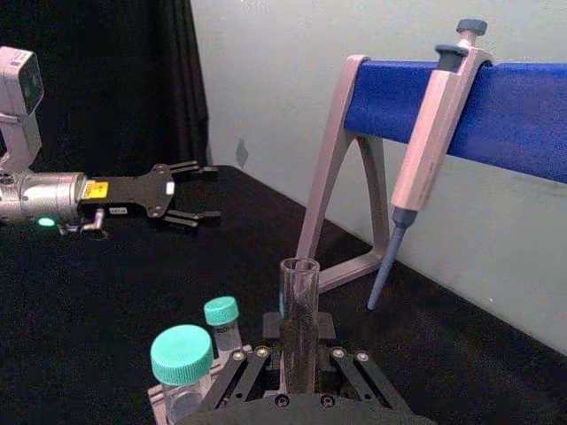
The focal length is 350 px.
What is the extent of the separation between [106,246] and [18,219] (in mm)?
193

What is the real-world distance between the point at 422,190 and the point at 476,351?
0.653 feet

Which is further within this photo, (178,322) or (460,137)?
(178,322)

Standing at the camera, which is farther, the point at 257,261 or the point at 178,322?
the point at 257,261

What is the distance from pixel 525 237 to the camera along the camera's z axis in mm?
350

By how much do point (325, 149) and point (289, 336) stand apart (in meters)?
0.263

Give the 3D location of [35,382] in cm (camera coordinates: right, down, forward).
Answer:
(-22.5, 15.6, 31.7)

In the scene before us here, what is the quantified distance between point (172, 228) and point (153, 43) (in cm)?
70.9

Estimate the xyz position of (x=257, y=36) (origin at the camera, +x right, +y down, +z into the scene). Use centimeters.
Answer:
(-4.7, -33.9, 66.8)

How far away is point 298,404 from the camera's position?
9.9 cm

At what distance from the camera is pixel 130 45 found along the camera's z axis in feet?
2.821

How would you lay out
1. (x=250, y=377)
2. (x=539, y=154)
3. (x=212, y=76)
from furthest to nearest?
(x=212, y=76), (x=539, y=154), (x=250, y=377)

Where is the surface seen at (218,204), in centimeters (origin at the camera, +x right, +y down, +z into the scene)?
(-12.5, -1.7, 69.5)

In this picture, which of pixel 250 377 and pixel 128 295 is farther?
pixel 128 295

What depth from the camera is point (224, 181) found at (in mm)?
813

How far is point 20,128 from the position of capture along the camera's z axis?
301 millimetres

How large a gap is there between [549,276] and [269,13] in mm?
576

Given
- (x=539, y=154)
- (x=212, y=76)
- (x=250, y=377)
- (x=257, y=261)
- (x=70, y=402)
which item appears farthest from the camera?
(x=212, y=76)

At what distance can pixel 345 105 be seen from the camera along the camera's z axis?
350 mm

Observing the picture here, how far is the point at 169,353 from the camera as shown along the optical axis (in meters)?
0.192

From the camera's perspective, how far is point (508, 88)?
23.1 cm

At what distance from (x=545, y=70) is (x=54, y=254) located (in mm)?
615

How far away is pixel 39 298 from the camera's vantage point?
0.429m
